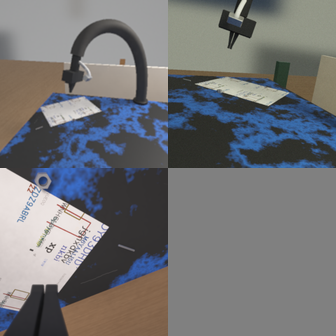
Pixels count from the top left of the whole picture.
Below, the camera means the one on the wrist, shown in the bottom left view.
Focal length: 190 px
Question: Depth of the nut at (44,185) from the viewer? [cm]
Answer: 21.1cm.

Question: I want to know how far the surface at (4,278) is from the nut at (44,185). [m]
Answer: 0.154m.

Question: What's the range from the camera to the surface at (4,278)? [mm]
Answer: 275mm.

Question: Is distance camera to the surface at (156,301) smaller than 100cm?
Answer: No.

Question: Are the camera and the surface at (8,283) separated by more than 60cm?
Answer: No.

